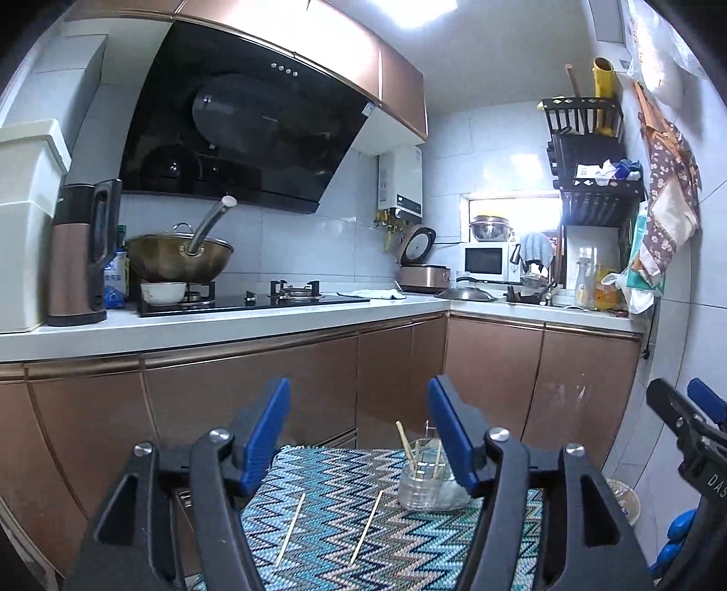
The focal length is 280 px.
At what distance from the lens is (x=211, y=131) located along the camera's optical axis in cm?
60.9

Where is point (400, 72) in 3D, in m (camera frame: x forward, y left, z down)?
(1.069, -0.210, -1.219)

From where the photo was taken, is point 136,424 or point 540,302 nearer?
point 136,424

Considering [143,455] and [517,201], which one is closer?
[143,455]

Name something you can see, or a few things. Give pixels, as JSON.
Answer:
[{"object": "bin", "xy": [625, 500]}, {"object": "kettle", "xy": [82, 255]}]

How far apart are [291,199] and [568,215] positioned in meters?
1.37

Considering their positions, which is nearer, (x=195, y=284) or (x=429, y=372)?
(x=195, y=284)

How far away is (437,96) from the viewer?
1469mm

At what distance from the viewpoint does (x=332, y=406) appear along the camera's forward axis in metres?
0.74

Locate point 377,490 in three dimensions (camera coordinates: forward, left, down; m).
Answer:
(0.482, -0.036, 0.379)

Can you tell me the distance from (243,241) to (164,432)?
0.85 m

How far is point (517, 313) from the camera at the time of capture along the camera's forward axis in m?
1.01

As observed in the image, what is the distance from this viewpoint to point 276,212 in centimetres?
116.8

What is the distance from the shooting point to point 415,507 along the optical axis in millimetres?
413

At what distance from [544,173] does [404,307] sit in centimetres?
135.5

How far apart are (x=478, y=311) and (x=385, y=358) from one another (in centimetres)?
51.1

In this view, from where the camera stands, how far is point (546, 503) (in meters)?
0.06

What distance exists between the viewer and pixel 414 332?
40.22 inches
